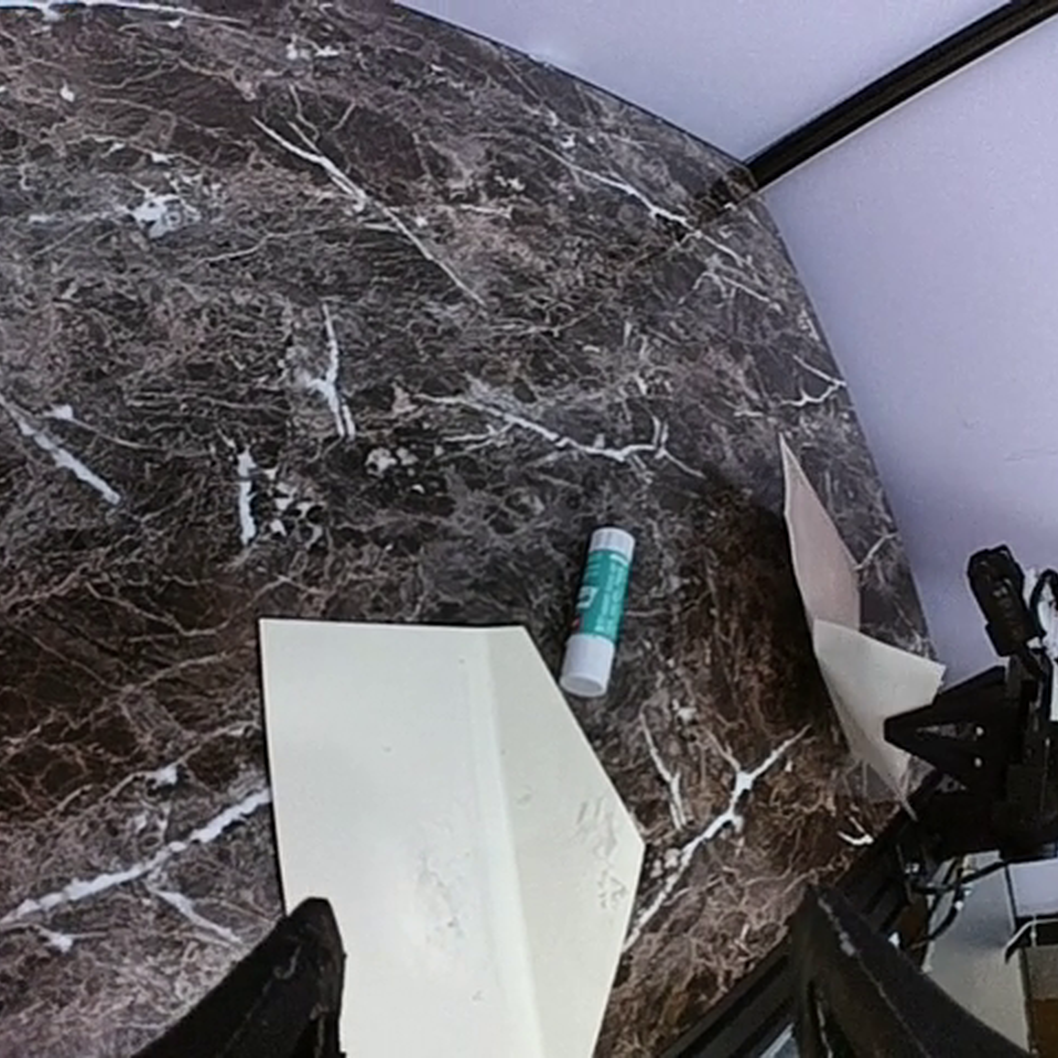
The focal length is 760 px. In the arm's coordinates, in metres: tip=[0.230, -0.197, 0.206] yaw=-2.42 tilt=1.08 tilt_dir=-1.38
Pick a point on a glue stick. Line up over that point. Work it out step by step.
Glue stick: pixel (587, 660)
Where the gripper would land: (181, 871)
Gap right in the picture ≈ 0.174 m
Gap up in the picture ≈ 0.109 m
Picture right, in the arm's axes = (cos(yaw), sin(yaw)) = (cos(-2.42), sin(-2.42)) = (-0.751, -0.661)
Picture up, in the arm's axes = (-sin(yaw), cos(yaw)) = (0.661, -0.751)
Move = gap right × picture right + gap up × picture up = 0.174 × (-0.751, -0.661) + 0.109 × (0.661, -0.751) = (-0.059, -0.197) m
Target = tip + move = (0.230, -0.197) + (-0.059, -0.197) = (0.171, -0.394) m
Length of the move = √((-0.059)² + (-0.197)²) = 0.206 m
Lined up to begin with (within 0.02 m)? 0.206 ≥ 0.02, so no
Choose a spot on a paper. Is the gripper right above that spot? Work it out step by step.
Paper: pixel (446, 803)
Where the gripper would land: (181, 871)
Gap right in the picture ≈ 0.108 m
Gap up in the picture ≈ 0.037 m
Picture right, in the arm's axes = (cos(yaw), sin(yaw)) = (cos(-2.42), sin(-2.42)) = (-0.751, -0.661)
Picture up, in the arm's axes = (-sin(yaw), cos(yaw)) = (0.661, -0.751)
Move = gap right × picture right + gap up × picture up = 0.108 × (-0.751, -0.661) + 0.037 × (0.661, -0.751) = (-0.057, -0.099) m
Target = tip + move = (0.230, -0.197) + (-0.057, -0.099) = (0.173, -0.296) m
Length of the move = √((-0.057)² + (-0.099)²) = 0.114 m
Lined up (within 0.02 m)? 0.114 ≥ 0.02, so no
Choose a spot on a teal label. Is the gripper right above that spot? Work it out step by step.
Teal label: pixel (607, 567)
Where the gripper would land: (181, 871)
Gap right in the picture ≈ 0.188 m
Gap up in the picture ≈ 0.159 m
Picture right, in the arm's axes = (cos(yaw), sin(yaw)) = (cos(-2.42), sin(-2.42)) = (-0.751, -0.661)
Picture up, in the arm's axes = (-sin(yaw), cos(yaw)) = (0.661, -0.751)
Move = gap right × picture right + gap up × picture up = 0.188 × (-0.751, -0.661) + 0.159 × (0.661, -0.751) = (-0.036, -0.244) m
Target = tip + move = (0.230, -0.197) + (-0.036, -0.244) = (0.194, -0.441) m
Length of the move = √((-0.036)² + (-0.244)²) = 0.247 m
Lined up (within 0.02 m)? 0.247 ≥ 0.02, so no
